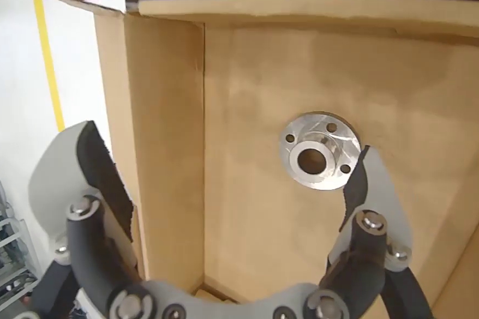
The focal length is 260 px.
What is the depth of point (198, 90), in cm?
21.9
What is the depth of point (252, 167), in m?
0.22
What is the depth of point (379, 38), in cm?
14.6
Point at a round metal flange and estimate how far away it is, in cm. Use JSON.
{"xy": [318, 146], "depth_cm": 16.9}
